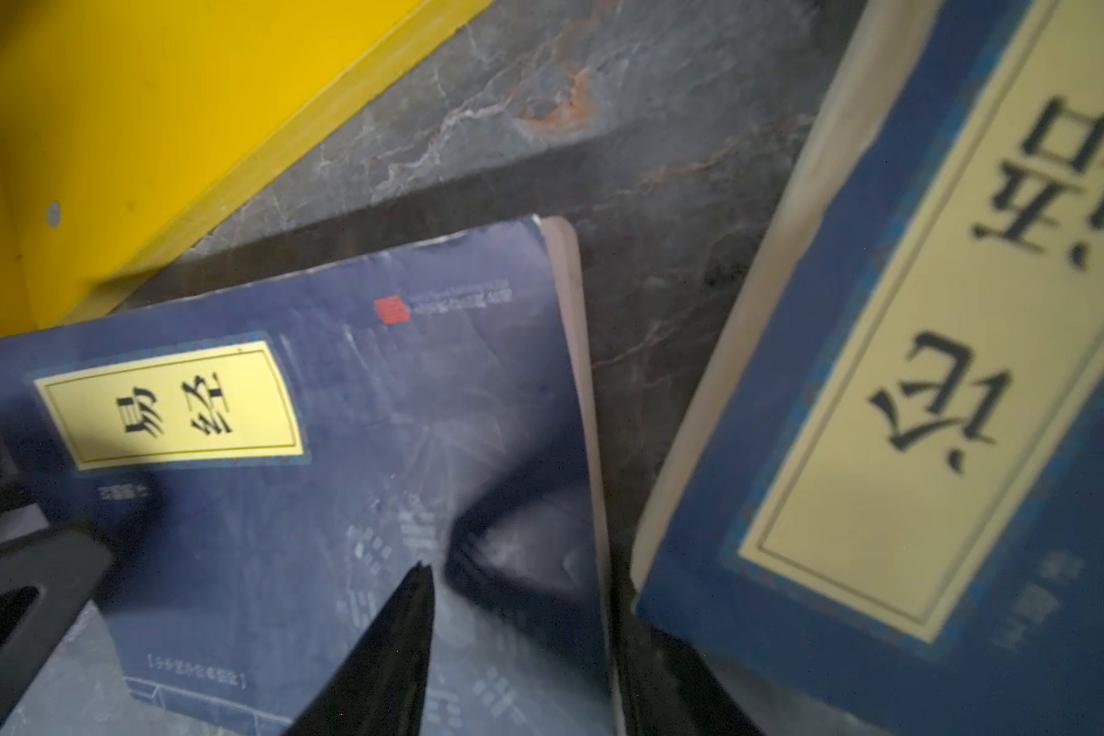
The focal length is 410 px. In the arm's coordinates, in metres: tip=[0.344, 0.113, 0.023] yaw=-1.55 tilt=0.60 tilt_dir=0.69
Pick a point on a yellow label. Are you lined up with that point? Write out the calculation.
Yellow label: at (966, 371)
Going straight down, the gripper lands at: (516, 590)
Gap right in the picture: about 0.071 m
Gap up in the picture: about 0.049 m
Picture right, in the arm's axes = (cos(yaw), sin(yaw)) = (cos(-1.55), sin(-1.55)) = (0.021, -1.000)
Picture up, in the arm's axes = (-sin(yaw), cos(yaw)) = (1.000, 0.021)
Move = gap right * picture right + gap up * picture up = 0.071 * (0.021, -1.000) + 0.049 * (1.000, 0.021) = (0.050, -0.070) m
New position = tip + move = (0.344, 0.113) + (0.050, -0.070) = (0.394, 0.043) m
Distance to move = sqrt(0.050^2 + (-0.070)^2) = 0.086 m
Lined up (within 0.02 m)? 0.086 >= 0.02, so no
